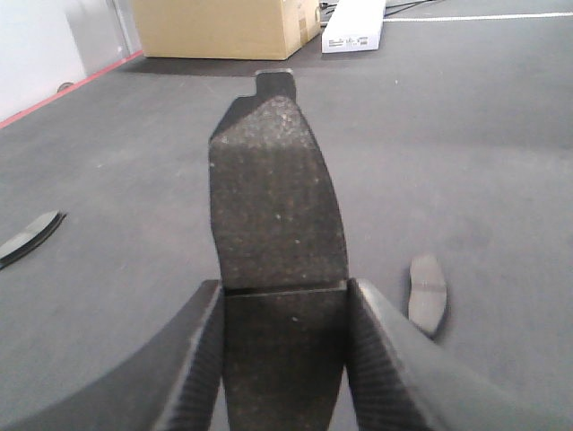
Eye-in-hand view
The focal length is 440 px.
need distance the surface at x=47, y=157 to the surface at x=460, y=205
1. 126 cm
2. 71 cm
2
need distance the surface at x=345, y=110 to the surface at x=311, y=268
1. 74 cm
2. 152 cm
1
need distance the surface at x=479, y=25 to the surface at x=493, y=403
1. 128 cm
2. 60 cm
1
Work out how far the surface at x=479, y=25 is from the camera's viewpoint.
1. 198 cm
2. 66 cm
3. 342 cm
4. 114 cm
4
